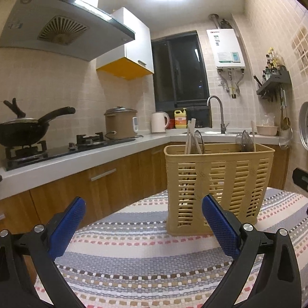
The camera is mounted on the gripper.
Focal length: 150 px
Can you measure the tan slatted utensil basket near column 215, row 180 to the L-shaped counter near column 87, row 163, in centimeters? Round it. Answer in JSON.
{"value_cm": 41}
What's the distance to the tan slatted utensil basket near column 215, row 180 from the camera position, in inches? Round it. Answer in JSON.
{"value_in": 8}
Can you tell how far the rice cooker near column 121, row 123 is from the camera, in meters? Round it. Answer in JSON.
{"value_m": 1.06}
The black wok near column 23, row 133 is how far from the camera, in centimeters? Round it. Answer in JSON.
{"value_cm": 39}
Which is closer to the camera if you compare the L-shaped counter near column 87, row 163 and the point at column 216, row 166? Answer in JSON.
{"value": "point at column 216, row 166"}
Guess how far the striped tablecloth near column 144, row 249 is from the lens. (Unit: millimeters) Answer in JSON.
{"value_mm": 200}
